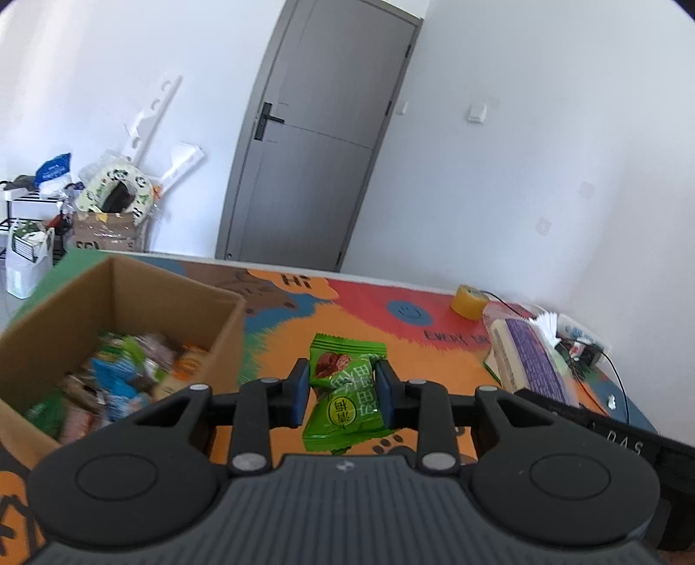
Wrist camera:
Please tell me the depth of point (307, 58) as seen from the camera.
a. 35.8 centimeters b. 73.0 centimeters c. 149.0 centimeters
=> c
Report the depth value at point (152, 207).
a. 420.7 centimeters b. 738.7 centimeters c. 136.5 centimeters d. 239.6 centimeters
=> c
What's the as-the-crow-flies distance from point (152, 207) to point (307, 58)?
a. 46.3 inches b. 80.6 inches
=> a
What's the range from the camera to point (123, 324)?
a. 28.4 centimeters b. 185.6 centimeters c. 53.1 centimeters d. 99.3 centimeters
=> a
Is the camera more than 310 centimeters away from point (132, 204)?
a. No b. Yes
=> a
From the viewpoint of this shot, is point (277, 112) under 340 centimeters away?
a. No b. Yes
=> b
